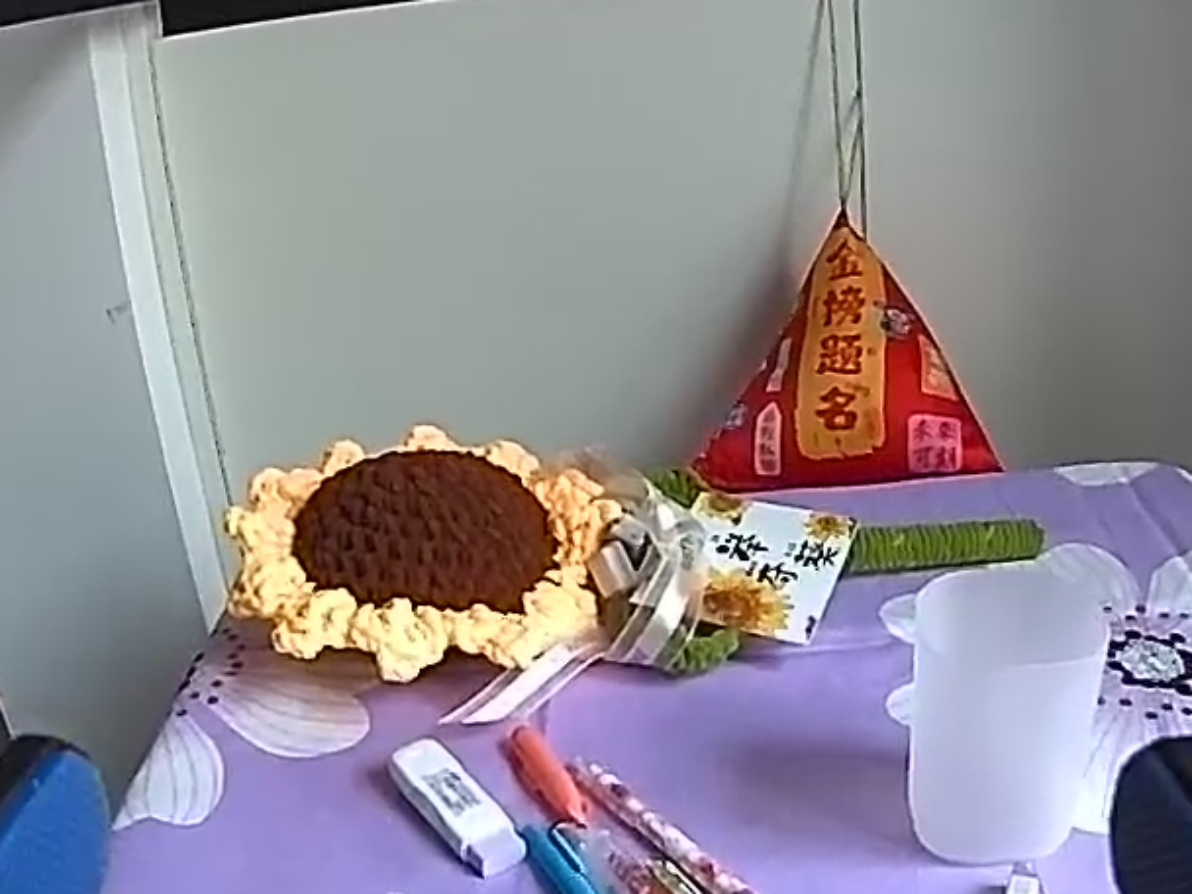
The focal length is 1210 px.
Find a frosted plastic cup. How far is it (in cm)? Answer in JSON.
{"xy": [1002, 718], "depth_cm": 39.0}
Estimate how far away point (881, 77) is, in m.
0.825
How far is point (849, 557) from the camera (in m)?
0.613
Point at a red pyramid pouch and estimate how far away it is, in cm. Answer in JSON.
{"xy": [849, 371], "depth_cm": 76.8}
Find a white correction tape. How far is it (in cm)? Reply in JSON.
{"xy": [457, 806], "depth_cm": 45.2}
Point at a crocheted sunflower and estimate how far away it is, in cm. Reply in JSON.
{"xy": [434, 547], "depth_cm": 55.3}
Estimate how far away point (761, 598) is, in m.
0.565
